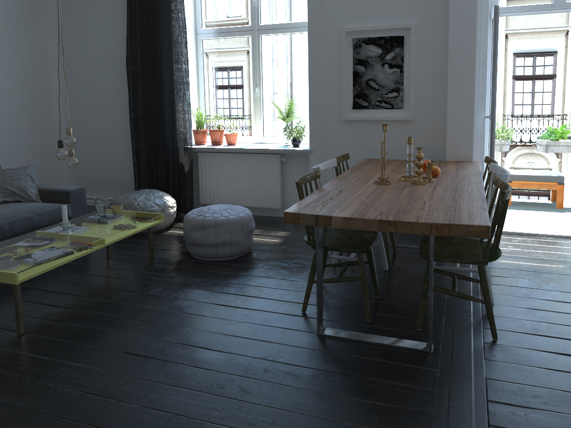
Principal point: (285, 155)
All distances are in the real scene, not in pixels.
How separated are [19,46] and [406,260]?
182 inches

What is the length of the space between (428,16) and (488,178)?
1781 mm

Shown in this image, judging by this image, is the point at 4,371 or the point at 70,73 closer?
the point at 4,371

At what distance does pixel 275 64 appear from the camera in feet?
18.4

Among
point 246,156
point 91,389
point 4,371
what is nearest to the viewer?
point 91,389

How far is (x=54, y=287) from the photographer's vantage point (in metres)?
3.50

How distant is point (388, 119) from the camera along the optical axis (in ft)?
15.5

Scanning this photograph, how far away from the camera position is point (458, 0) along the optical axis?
13.8 feet

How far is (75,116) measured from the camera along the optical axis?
6.07 m

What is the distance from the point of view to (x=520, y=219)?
4924 mm

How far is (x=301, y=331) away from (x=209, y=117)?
3328 millimetres

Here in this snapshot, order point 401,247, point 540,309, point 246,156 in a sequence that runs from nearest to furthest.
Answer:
point 540,309 < point 401,247 < point 246,156

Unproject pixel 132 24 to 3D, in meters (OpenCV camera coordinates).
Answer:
(-1.70, -1.46, 5.46)

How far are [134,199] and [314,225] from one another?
278 centimetres

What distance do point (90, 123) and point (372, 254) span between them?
13.6 feet

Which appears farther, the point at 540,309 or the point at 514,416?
the point at 540,309

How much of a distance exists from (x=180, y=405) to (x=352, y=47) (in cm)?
358

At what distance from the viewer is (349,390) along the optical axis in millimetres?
2221

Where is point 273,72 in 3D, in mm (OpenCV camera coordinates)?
(-137, -947, 5614)

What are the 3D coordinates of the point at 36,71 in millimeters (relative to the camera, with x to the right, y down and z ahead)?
(-2843, -965, 5606)

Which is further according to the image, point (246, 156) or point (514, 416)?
point (246, 156)

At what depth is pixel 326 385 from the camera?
226 cm

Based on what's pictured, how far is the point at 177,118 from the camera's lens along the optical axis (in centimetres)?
542
